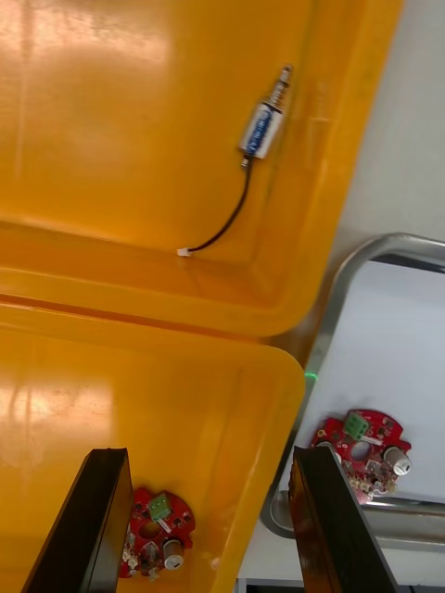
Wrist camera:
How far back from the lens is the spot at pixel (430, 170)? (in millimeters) About 237 mm.
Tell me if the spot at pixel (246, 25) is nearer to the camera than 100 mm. No.
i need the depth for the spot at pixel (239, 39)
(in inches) About 8.0 in.
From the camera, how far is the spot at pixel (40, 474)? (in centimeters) About 28.7 cm.
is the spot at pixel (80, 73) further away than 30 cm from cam No.
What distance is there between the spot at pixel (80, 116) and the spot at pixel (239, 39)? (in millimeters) About 101 mm.
